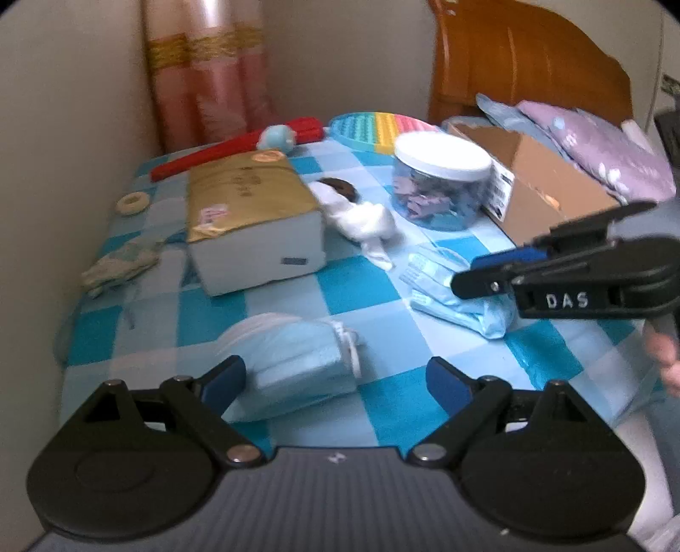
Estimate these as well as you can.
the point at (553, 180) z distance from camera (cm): 32.3
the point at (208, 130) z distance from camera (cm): 51.9
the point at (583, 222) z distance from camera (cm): 15.9
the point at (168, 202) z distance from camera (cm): 33.0
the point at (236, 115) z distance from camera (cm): 50.0
